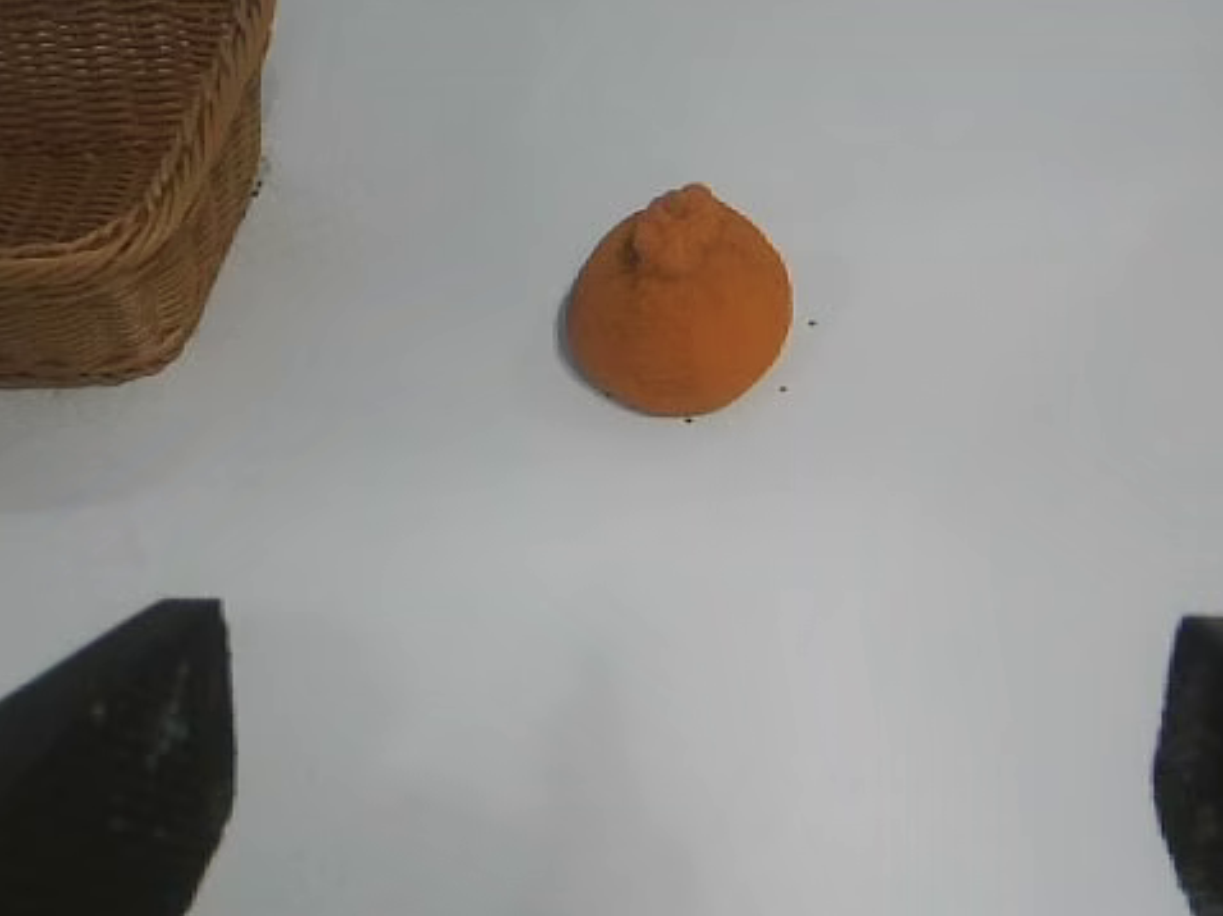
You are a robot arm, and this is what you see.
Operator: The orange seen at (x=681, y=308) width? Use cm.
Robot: 8.3 cm
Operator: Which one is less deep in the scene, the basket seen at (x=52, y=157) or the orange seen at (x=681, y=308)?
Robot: The orange
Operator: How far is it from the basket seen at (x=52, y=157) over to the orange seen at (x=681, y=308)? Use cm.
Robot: 31.5 cm
